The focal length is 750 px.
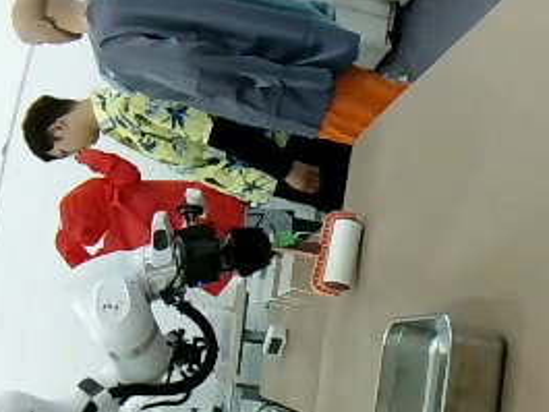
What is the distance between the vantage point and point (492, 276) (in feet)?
2.165

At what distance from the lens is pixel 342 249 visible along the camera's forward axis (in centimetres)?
113.0

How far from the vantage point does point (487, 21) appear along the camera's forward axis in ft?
2.581

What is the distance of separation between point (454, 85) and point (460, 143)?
0.095 m

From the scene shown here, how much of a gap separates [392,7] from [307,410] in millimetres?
2602

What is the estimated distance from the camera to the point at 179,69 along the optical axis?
2.032 meters

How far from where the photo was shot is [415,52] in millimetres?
3610

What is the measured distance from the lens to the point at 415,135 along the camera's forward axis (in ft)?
3.190

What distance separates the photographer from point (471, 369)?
0.576 meters

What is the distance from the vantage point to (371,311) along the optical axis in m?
1.000

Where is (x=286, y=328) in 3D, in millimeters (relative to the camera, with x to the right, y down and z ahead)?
(38, 402, 2470)

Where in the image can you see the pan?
(440,388)

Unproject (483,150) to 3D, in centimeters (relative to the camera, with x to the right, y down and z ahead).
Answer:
(20.8, -5.9, 73.6)
